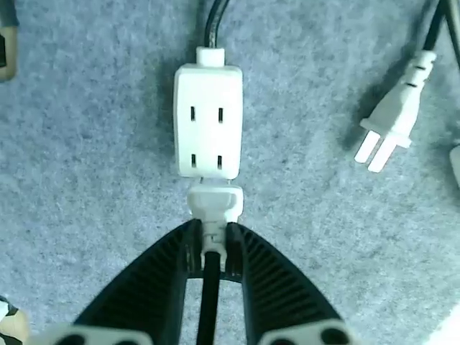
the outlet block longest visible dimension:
5.6 centimeters
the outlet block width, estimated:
3.0 centimeters
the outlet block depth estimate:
14.0 centimeters
